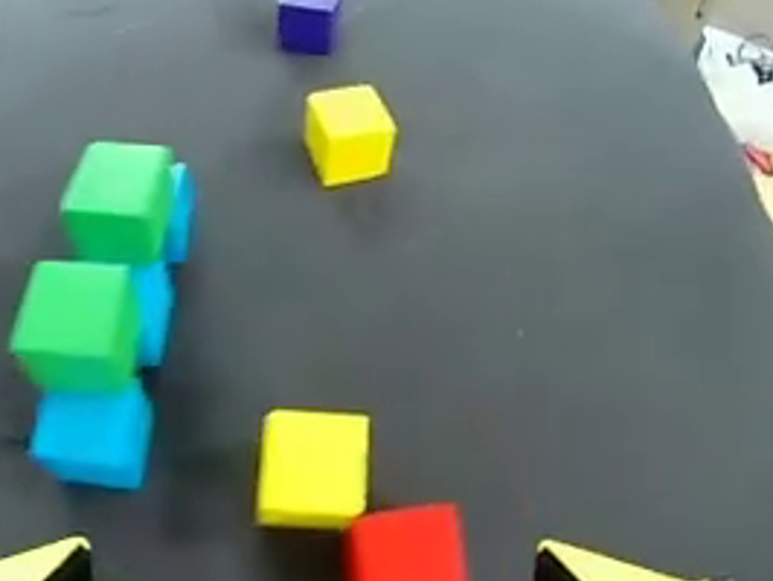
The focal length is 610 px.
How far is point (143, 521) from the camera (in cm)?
19.7
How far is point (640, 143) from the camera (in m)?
0.308
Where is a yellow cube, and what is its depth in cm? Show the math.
Position in the image: (312, 474)
Edges: (310, 527), (316, 414)
Apparent span = sqrt((316 - 310)^2 + (527 - 414)^2) = 113 px
True span: about 3.5 cm
Distance from the camera = focal length * true span / apparent span = 610 * 3.5 / 113 = 18.9 cm
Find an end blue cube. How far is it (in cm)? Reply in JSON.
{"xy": [91, 443], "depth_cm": 17.8}
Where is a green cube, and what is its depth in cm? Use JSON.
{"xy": [79, 315], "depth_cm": 16.5}
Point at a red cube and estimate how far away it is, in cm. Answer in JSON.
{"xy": [408, 567], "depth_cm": 16.7}
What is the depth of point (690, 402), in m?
0.231
